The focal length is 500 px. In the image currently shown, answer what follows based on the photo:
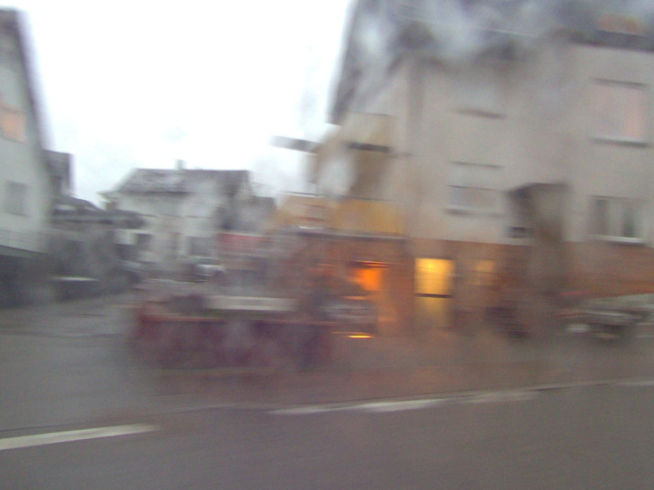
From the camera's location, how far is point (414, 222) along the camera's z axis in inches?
576

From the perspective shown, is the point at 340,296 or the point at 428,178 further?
the point at 428,178

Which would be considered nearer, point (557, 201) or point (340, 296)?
point (340, 296)

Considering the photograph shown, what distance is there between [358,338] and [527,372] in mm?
3974

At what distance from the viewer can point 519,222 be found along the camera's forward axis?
15461 mm

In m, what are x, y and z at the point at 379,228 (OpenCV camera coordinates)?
(1.44, -0.44, 14.32)

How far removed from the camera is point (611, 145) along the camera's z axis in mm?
14597

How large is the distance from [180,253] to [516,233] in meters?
10.2

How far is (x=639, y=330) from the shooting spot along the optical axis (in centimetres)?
1091

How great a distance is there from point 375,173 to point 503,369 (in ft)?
33.6

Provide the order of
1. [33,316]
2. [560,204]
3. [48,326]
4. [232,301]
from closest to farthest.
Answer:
[232,301], [48,326], [33,316], [560,204]

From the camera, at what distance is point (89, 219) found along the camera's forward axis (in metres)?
18.9

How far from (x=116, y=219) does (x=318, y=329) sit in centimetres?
1434

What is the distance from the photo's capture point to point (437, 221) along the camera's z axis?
1481cm

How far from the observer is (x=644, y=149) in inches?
584

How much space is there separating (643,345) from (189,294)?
32.3 ft

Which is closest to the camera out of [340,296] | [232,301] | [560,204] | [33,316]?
[232,301]

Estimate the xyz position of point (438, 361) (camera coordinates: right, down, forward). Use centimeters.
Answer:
(184, 187, 852)

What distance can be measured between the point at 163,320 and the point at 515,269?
11.7 meters

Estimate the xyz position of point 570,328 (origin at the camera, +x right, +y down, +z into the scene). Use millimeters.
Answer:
(4903, 1638, 10730)

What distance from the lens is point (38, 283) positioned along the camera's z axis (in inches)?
518

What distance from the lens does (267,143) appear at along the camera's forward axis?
707 cm

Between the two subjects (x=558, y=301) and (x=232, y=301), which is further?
(x=558, y=301)
